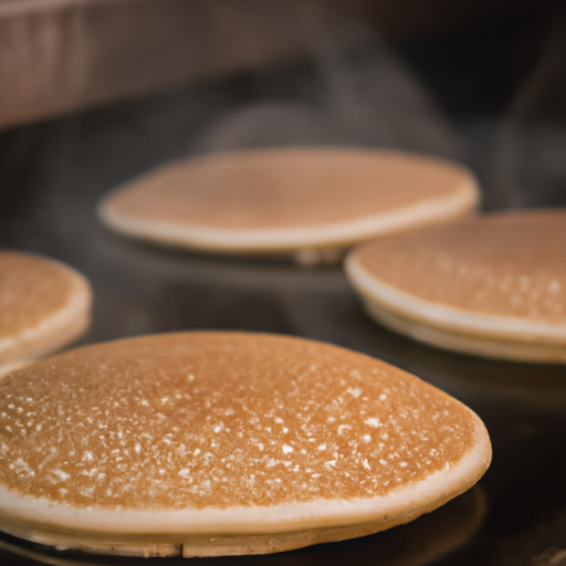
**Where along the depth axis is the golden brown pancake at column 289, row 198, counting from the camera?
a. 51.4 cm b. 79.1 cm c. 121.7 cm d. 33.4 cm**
d. 33.4 cm

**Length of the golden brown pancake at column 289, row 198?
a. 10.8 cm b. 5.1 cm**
a. 10.8 cm

